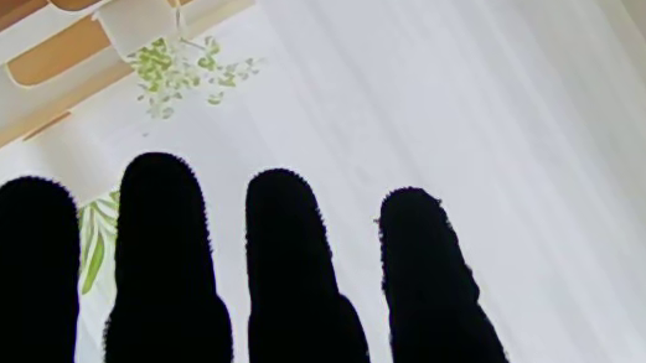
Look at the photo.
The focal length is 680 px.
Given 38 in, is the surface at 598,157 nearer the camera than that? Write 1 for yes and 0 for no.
1
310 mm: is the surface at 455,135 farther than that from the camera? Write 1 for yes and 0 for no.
1
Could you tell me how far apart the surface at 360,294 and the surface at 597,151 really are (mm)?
My estimate is 186 mm.
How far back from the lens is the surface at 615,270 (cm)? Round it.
Depth: 46 cm.
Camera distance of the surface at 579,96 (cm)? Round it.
About 45 cm from the camera.
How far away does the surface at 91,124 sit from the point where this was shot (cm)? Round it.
Its depth is about 43 cm.
